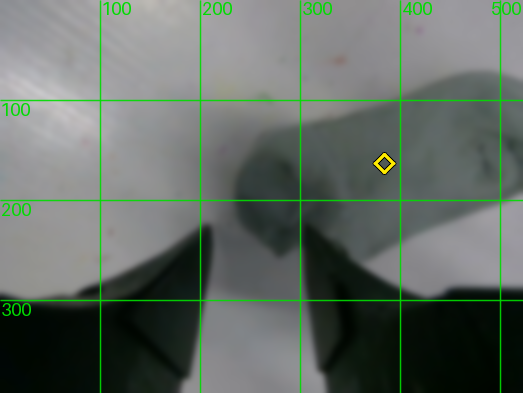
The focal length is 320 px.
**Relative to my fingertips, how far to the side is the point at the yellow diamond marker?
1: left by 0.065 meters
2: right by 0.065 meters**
2

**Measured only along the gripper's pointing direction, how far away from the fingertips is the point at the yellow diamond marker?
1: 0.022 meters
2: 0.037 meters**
2

